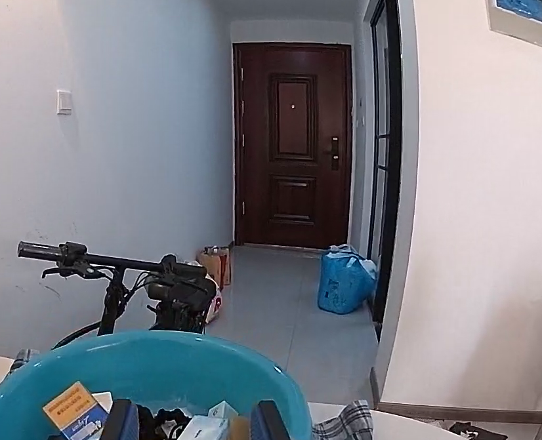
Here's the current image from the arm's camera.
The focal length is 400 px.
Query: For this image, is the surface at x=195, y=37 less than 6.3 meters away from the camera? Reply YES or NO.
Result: YES.
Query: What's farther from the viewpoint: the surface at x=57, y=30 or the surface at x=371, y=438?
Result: surface at x=57, y=30
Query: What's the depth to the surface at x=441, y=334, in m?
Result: 1.54
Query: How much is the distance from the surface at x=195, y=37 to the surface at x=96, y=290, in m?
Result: 2.09
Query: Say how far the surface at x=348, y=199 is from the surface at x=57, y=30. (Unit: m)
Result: 3.36
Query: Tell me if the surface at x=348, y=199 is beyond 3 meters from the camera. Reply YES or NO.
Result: YES.
